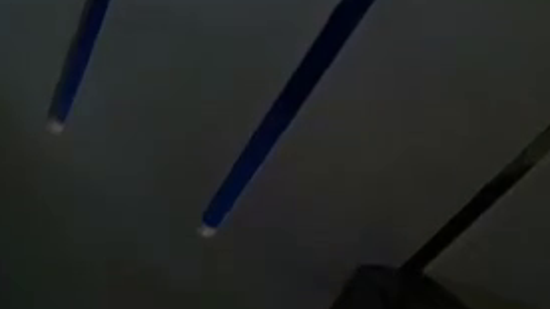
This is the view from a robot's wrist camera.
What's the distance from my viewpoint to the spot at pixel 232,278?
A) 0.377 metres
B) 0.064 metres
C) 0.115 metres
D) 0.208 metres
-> C) 0.115 metres
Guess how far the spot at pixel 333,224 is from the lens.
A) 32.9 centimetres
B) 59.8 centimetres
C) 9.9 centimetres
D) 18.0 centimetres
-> C) 9.9 centimetres
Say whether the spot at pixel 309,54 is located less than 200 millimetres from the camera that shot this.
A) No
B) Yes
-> B) Yes
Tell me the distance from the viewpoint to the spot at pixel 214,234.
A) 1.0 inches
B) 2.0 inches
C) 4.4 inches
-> C) 4.4 inches
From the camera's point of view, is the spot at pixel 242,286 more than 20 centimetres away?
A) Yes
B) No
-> B) No
